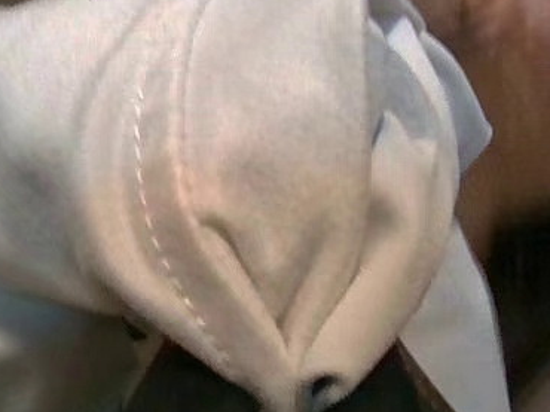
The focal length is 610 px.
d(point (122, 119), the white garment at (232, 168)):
1.3 cm
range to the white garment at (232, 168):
6.3 cm
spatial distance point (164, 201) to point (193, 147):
0.6 cm
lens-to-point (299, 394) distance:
6.5 cm
